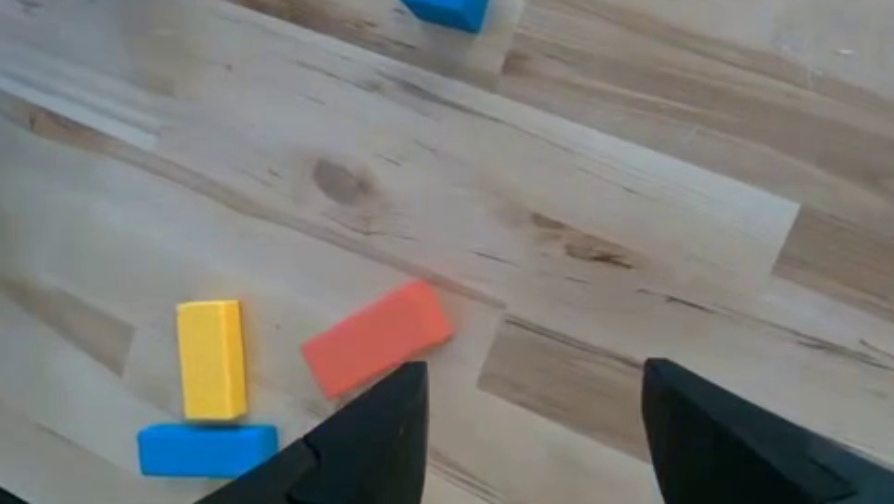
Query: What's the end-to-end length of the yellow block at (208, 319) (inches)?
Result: 2.3 in.
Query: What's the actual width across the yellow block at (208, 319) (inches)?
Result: Around 1.2 in, I'd say.
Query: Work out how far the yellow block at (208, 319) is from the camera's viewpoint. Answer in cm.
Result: It's about 30.3 cm away.
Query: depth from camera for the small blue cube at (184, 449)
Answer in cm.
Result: 31.2 cm.
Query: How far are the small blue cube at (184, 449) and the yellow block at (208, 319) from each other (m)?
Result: The distance is about 0.071 m.
